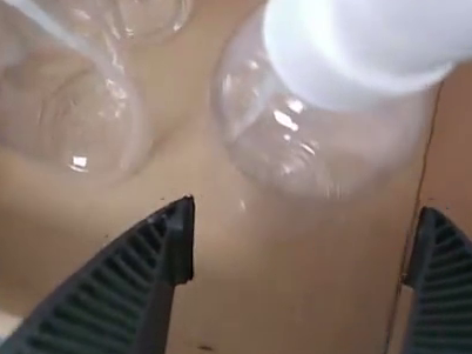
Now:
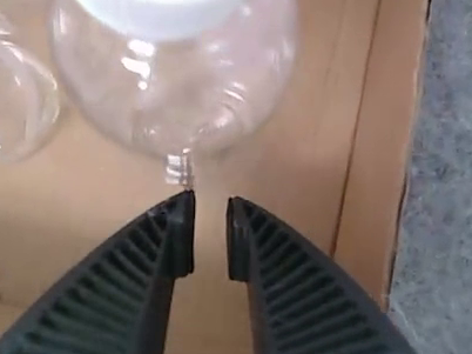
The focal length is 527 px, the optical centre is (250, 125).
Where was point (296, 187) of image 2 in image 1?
[366, 227]
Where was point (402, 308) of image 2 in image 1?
hidden
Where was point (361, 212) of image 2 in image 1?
hidden
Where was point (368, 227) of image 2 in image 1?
hidden
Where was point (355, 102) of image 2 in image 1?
[421, 152]
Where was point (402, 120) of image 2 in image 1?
out of view
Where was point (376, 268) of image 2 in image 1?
hidden
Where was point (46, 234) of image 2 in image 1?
hidden
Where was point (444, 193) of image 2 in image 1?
out of view
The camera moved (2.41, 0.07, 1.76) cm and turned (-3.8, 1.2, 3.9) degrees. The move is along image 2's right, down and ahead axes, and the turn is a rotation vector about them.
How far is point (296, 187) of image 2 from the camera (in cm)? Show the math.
Match in image 1: (366, 227)
Lens distortion: small
Corrected for the turn = (366, 227) rotated by (3.8, -1.2, -3.9) degrees = (359, 183)
Disparity in x = 359 - 296 = 63 px
Pixels from centre = 359 - 250 = 109 px
Depth = (focal length * move right - pixels from centre * move ahead) / disparity = (527 * 2.41 - 109 * 1.76) / 63 = (1270.07 - 191.84) / 63 = 1078.23 / 63 = 17.1 cm
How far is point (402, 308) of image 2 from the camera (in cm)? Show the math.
Match in image 1: hidden, so can't triangulate
Depth by eye ~ 16.4 cm
